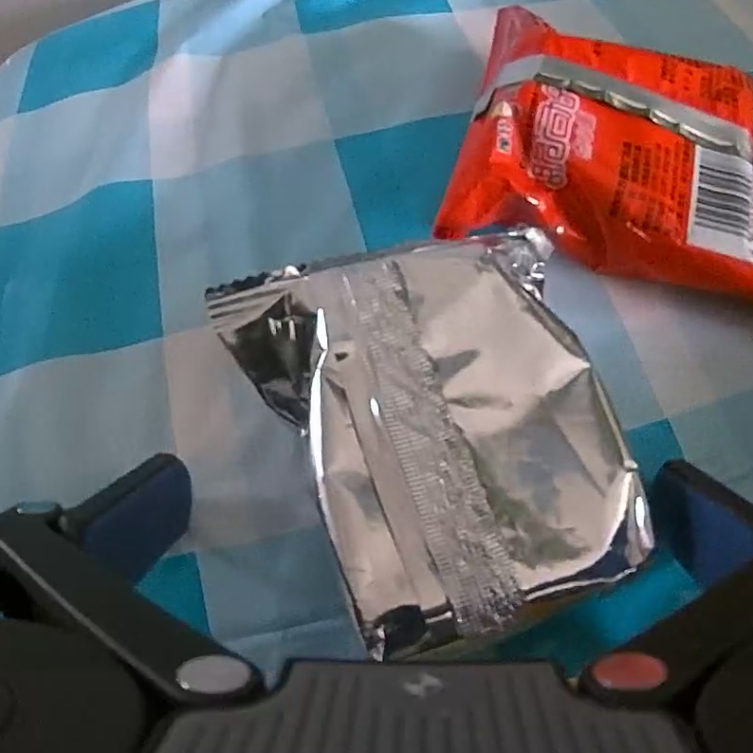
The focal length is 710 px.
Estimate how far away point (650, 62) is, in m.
0.180
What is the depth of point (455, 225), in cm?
16.5
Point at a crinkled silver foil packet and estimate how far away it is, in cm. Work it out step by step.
Location: (430, 431)
Edge pixels: (314, 480), (592, 367)
Span in pixels = √((592 − 314)² + (480 − 367)²) = 300 px
Actual span ≈ 5.5 cm
Depth = focal length × actual span ÷ span in pixels = 710 × 5.5 ÷ 300 = 13.0 cm
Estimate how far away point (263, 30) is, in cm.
23.8
